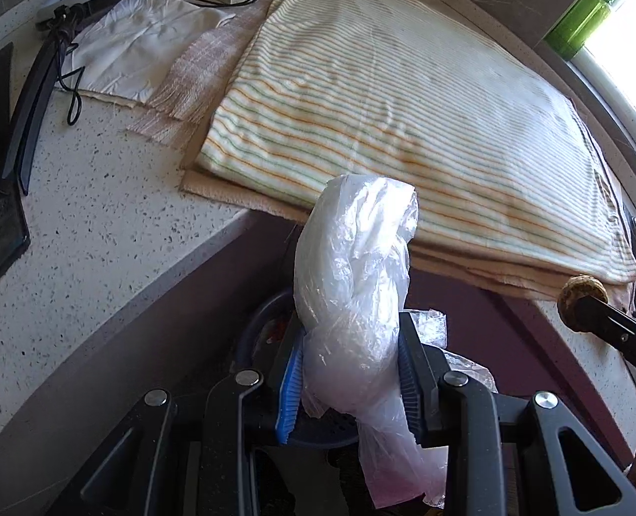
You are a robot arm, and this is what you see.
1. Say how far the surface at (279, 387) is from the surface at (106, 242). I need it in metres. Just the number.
0.15
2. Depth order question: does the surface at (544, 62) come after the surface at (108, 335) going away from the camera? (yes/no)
yes
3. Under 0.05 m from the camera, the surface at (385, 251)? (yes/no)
no
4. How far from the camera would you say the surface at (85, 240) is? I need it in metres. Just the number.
0.15
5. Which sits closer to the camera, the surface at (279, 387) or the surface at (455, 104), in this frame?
surface at (279, 387)
